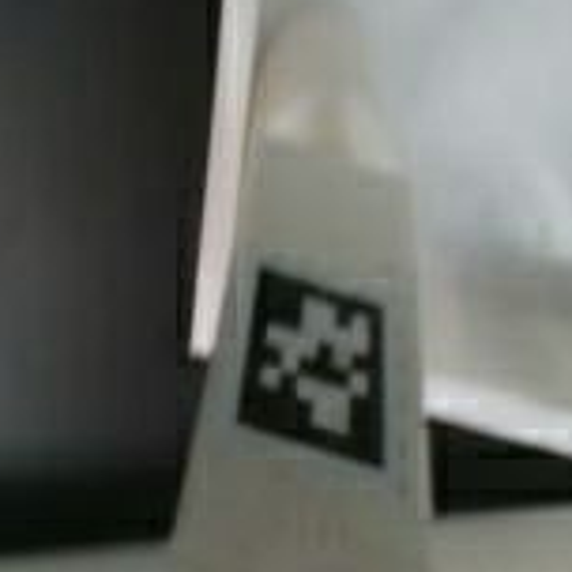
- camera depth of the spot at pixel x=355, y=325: 0.09 meters
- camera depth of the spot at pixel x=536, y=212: 0.16 meters
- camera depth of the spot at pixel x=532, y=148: 0.16 meters
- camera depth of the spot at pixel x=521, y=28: 0.15 meters
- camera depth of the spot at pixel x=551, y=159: 0.16 meters
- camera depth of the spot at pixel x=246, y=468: 0.07 meters
